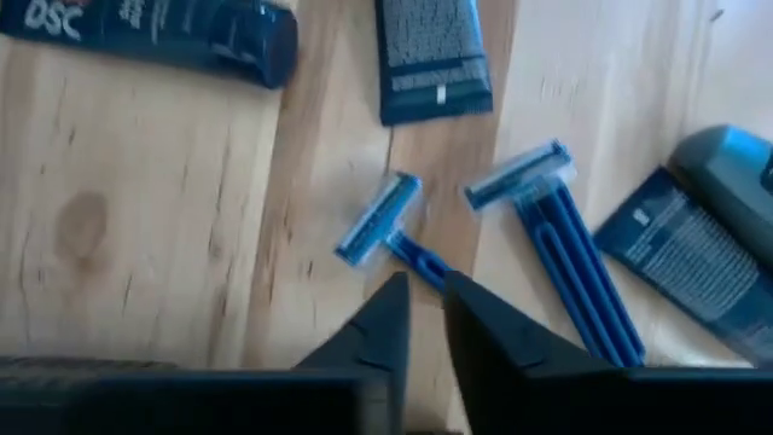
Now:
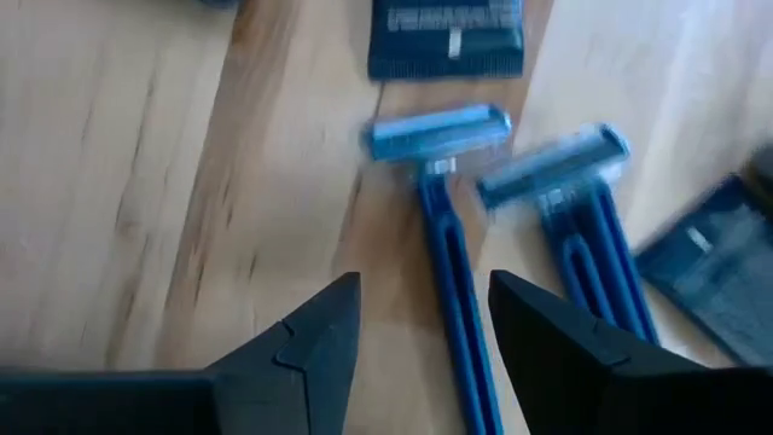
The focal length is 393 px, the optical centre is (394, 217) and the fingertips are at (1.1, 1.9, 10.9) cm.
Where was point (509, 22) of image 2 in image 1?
[478, 74]
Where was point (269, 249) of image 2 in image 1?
[321, 257]
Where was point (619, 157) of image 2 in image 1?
[567, 164]
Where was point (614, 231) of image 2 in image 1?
[573, 217]
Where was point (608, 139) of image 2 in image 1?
[557, 151]
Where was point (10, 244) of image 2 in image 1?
[136, 269]
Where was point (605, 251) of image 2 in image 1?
[569, 233]
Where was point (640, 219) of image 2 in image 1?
[596, 205]
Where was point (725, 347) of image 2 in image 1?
[669, 296]
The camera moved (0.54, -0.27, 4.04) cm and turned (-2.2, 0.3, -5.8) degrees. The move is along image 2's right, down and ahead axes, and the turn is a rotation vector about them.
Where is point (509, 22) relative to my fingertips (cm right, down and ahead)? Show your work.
In image 1: (478, 74)
Lens distortion: small
Without the rotation = (478, 74) rotated by (2.2, -0.3, 5.8) degrees = (492, 66)
Disparity in y = 66 - 22 = 44 px
Pixels from centre = 66 - 217 = -151 px
Depth = (focal length * move down - pixels from centre * move ahead) / disparity = (393 * (-0.27) - (-151) * 4.04) / 44 = (-106.11 - (-610.04)) / 44 = 503.93 / 44 = 11.5 cm
Right of the camera = (x - centre x) * depth / focal length = (509 - 394) * 11.5 / 393 = 3.4 cm
Down from the camera = (y - centre y) * depth / focal length = (22 - 217) * 11.5 / 393 = -5.7 cm
From the fingertips = (right, down, depth) - fingertips = (3.4, -5.7, 11.5) - (1.1, 1.9, 10.9) = (2.3, -7.6, 0.6) cm
Would closing now pinch that exact spot? no
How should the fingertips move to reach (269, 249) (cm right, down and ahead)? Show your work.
In image 1: (321, 257)
Lens distortion: small
Without the rotation = (321, 257) rotated by (2.2, -0.3, 5.8) degrees = (316, 234)
Disparity in x = 316 - 269 = 47 px
Pixels from centre = 316 - 394 = -78 px
Depth = (focal length * move right - pixels from centre * move ahead) / disparity = (393 * 0.54 - (-78) * 4.04) / 47 = (212.22 - (-315.12)) / 47 = 527.34 / 47 = 11.2 cm
Right of the camera = (x - centre x) * depth / focal length = (269 - 394) * 11.2 / 393 = -3.6 cm
Down from the camera = (y - centre y) * depth / focal length = (249 - 217) * 11.2 / 393 = 0.9 cm
From the fingertips = (right, down, depth) - fingertips = (-3.6, 0.9, 11.2) - (1.1, 1.9, 10.9) = (-4.7, -1.0, 0.3) cm
Would closing now pinch that exact spot? maybe
